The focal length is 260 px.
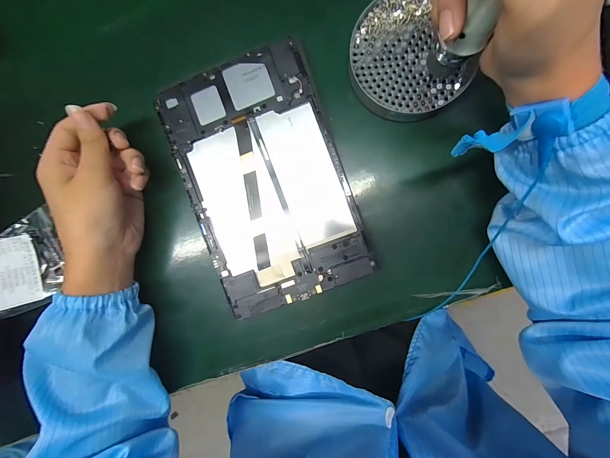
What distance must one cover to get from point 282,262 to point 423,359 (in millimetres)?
252

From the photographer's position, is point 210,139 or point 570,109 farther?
point 210,139

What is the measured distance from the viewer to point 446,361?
37.5cm

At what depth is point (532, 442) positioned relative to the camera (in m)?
0.248

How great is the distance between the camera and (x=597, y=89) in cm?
15.5

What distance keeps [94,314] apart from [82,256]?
5.1 cm

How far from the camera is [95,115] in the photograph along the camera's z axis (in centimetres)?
23.0

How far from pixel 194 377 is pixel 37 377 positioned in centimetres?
13.3

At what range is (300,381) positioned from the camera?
0.383 m

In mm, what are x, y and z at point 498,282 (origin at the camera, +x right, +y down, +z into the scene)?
(188, 52, 257)

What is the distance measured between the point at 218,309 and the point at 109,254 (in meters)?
0.122

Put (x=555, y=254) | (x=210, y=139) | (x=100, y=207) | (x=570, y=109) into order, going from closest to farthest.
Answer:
(x=570, y=109) → (x=555, y=254) → (x=100, y=207) → (x=210, y=139)

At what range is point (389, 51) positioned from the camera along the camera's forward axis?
0.822 feet

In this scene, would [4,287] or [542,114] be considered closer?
[542,114]

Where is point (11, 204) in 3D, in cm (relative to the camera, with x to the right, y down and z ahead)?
(-35.7, -3.0, 32.2)

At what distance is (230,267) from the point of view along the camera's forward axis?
0.266 metres

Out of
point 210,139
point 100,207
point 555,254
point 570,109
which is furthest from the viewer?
point 210,139

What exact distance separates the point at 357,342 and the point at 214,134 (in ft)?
1.149

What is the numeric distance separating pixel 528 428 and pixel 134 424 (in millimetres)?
398

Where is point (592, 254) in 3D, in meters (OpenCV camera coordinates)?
(0.208, 0.018, 0.191)

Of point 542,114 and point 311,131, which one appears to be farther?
point 311,131

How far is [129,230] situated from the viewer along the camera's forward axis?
251 millimetres

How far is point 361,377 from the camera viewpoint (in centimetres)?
34.0
